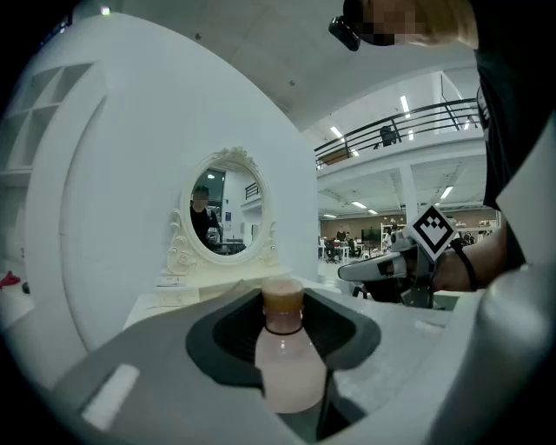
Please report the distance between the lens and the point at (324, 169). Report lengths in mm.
3120 mm
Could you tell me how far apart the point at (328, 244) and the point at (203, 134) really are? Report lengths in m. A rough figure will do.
5.93 m
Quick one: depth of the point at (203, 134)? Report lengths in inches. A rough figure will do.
24 in
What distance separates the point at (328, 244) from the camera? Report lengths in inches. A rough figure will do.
225 in
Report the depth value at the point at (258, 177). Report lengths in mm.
821 mm
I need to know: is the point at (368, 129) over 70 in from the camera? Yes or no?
yes
